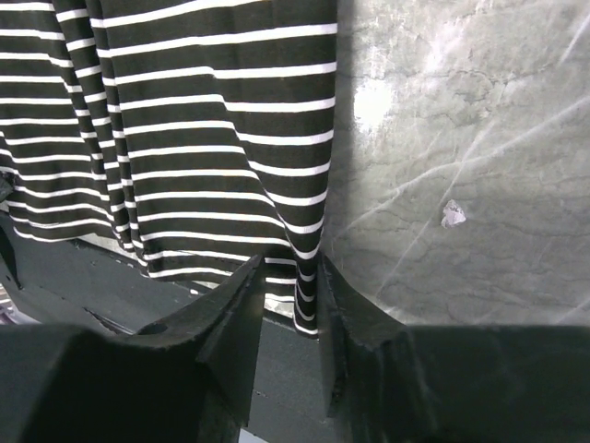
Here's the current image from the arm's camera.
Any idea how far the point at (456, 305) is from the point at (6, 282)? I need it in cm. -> 39 cm
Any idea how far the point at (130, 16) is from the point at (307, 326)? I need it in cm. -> 13 cm
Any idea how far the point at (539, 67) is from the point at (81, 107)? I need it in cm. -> 17 cm
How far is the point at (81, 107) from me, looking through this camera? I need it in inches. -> 6 in
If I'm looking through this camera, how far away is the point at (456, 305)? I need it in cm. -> 13 cm
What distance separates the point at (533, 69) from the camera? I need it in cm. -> 9 cm
